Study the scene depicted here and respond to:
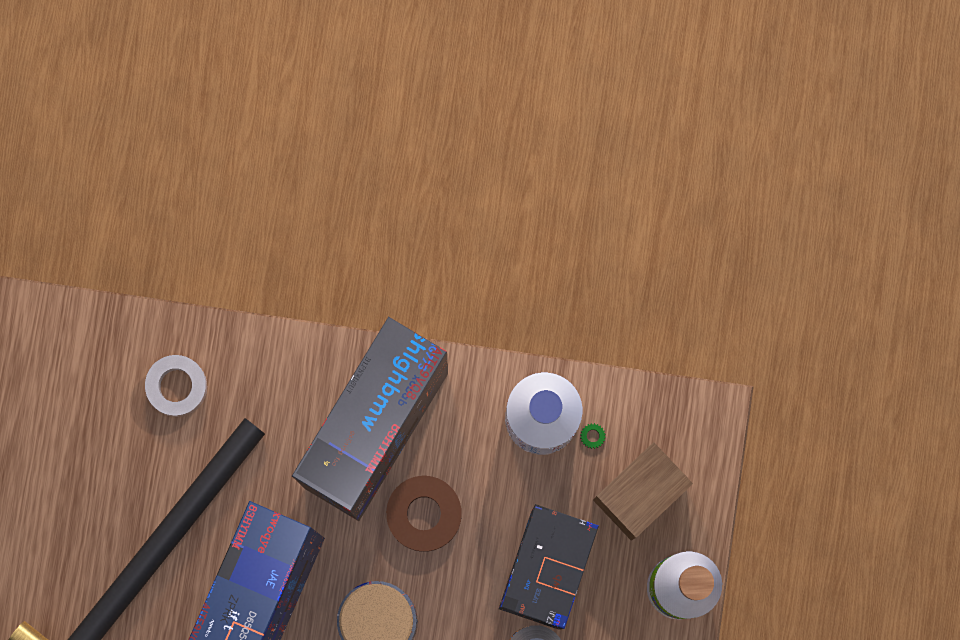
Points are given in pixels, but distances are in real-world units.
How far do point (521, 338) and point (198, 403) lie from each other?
31.87 inches

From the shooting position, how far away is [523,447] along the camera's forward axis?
2878mm

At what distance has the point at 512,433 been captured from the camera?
2.839 meters

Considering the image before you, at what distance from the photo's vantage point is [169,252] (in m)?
3.645

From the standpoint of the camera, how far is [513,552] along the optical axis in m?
2.900

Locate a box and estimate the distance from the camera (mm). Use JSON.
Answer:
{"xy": [548, 567], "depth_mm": 2729}

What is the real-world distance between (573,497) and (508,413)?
142mm

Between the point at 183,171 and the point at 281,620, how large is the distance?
3.297 ft

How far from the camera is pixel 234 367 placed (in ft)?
9.569

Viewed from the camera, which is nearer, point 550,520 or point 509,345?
point 550,520

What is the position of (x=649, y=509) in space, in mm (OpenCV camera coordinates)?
(156, 175, 2821)

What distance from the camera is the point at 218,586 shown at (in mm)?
2618

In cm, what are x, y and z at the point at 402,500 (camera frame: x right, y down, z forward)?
(-7.3, 17.0, 288.5)

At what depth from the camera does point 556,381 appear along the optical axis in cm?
280.6

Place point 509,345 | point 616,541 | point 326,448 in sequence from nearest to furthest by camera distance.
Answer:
point 326,448 < point 616,541 < point 509,345

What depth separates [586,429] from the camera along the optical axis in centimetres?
290.4

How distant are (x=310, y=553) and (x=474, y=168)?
976mm

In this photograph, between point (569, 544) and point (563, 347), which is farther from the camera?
point (563, 347)

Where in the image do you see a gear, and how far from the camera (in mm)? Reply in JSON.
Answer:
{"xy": [587, 441], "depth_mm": 2903}
